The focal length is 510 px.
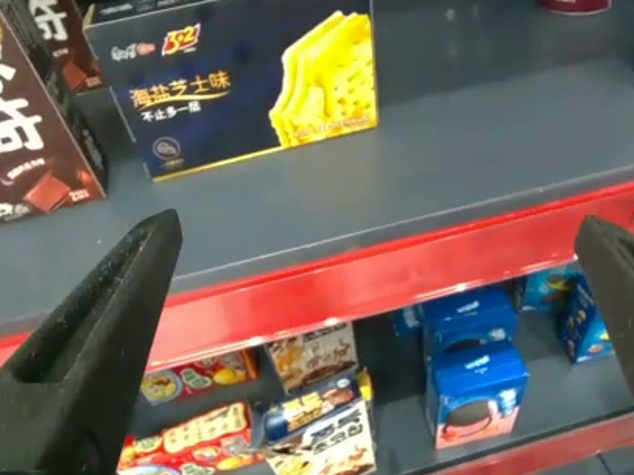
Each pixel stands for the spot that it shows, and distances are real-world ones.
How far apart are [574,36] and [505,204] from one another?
0.730 ft

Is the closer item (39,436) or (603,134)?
(39,436)

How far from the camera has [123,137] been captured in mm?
360

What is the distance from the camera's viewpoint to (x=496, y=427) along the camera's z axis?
0.56 meters

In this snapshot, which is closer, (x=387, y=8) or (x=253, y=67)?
(x=253, y=67)

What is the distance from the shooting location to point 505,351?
1.693 ft

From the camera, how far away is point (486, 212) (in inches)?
11.40

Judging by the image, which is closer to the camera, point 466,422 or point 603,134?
point 603,134

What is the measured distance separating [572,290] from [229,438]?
1.445ft

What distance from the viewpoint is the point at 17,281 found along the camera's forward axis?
0.28m

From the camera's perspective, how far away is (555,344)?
652mm

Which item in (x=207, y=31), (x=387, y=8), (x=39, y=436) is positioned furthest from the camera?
(x=387, y=8)

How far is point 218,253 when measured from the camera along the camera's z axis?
0.28 m

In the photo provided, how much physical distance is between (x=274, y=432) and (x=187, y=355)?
0.715 ft

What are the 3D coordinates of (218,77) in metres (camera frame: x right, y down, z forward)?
(-0.054, -0.089, 0.292)

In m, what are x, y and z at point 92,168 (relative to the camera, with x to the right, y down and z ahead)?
(-0.131, -0.040, 0.307)

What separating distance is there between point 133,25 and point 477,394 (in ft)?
1.44

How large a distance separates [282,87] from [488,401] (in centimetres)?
38.5

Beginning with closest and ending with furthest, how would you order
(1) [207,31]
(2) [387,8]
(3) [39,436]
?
(3) [39,436], (1) [207,31], (2) [387,8]

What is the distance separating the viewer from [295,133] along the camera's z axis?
0.33 metres

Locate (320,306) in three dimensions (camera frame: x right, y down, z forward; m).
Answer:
(0.002, 0.037, 0.277)

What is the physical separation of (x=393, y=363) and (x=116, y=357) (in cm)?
57.9

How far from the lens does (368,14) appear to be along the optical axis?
29.2 centimetres
